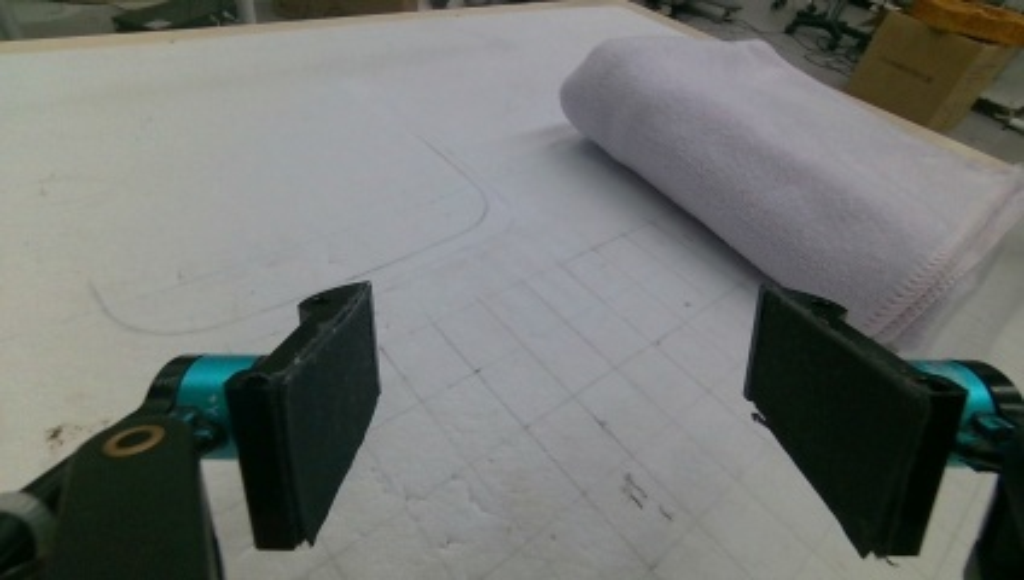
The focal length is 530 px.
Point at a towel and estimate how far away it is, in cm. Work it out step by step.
Position in the image: (783, 182)
Edges: (599, 46), (978, 269)
Span in pixels = √((978 - 599)² + (269 - 46)²) = 440 px
Actual span ≈ 17.4 cm
Depth = focal length · actual span / span in pixels = 530 · 17.4 / 440 = 21.0 cm
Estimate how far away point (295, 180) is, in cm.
21.7
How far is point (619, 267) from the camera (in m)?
0.208
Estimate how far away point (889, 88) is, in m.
2.311
